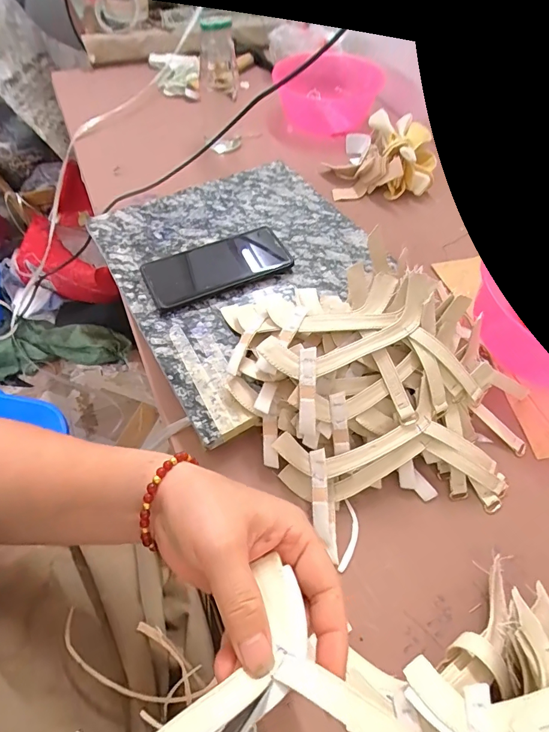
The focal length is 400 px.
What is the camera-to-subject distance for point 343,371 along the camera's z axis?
34.8 centimetres

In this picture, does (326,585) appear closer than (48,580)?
Yes

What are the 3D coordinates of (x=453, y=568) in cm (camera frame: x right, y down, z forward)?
(14.7, 16.6, 33.0)

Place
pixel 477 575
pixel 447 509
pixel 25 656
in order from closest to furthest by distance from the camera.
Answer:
pixel 25 656, pixel 477 575, pixel 447 509

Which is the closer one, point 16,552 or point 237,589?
point 237,589

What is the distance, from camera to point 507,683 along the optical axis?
0.249 metres

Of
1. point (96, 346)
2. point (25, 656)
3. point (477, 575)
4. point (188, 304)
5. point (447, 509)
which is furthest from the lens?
point (96, 346)

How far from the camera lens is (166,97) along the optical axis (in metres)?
0.749

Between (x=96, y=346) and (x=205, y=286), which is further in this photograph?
(x=96, y=346)

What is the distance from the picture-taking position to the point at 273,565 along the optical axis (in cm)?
22.3

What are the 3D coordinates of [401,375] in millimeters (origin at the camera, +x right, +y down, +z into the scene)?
(109, 8, 344)

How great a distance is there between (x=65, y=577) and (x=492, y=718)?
0.329 meters

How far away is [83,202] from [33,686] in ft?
3.382

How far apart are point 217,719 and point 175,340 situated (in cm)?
30.1

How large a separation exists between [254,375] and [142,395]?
37.37 inches

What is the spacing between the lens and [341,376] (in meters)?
0.347

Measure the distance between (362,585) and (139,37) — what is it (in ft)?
3.267

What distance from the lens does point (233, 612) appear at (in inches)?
7.61

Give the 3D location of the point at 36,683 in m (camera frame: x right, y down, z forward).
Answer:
(-0.162, 0.216, 0.274)

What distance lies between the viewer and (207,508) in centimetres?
21.4

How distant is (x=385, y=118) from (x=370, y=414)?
523 millimetres

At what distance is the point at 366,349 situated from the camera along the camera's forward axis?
1.080 ft

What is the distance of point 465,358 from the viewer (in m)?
0.377
